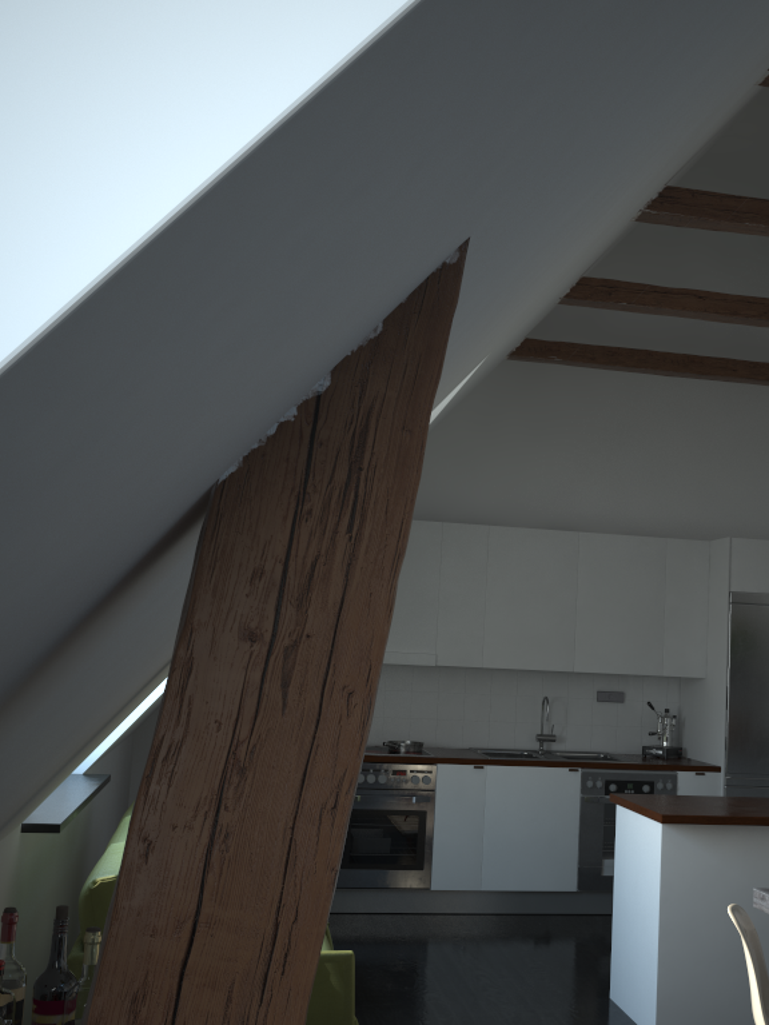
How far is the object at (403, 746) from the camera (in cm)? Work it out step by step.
Edges: (384, 746), (424, 746)
True size ≈ 24.9 cm
Size in pixels = 424 − 384 = 40 px
Focal length ≈ 1180 px
Distance = focal length × true size / size in pixels = 1180 × 24.9 / 40 = 734.5 cm
